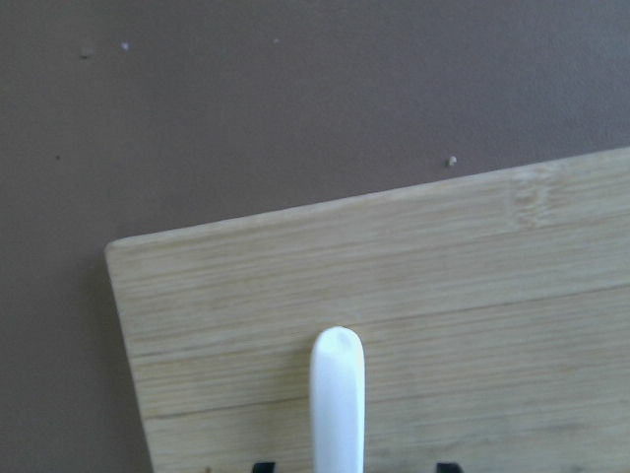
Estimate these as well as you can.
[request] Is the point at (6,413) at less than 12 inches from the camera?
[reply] yes
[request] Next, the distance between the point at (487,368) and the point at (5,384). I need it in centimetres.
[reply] approx 18.9 centimetres
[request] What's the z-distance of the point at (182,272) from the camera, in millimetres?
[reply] Roughly 156 millimetres.
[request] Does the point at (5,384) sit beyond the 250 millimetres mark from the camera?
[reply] no
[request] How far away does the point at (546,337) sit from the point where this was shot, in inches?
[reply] It's about 5.8 inches away.
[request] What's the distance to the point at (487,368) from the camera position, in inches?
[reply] About 5.9 inches from the camera.
